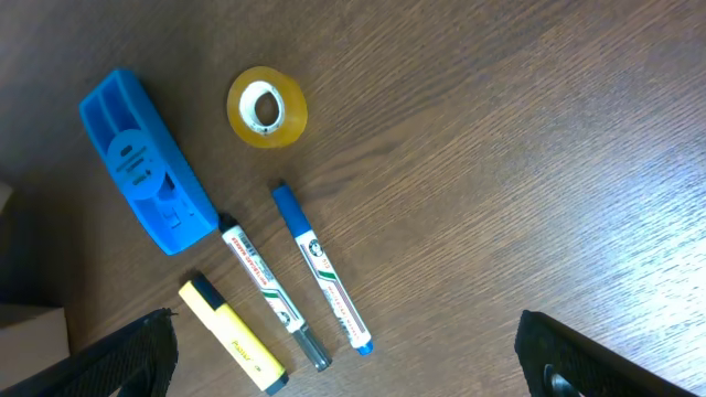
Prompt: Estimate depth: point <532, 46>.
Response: About 22.0 centimetres.

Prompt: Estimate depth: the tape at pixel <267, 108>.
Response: About 26.7 centimetres.

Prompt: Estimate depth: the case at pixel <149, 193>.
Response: About 27.5 centimetres.

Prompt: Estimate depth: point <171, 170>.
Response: About 27.0 centimetres.

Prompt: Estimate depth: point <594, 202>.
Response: About 22.3 centimetres.

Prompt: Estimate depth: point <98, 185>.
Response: About 32.2 centimetres.

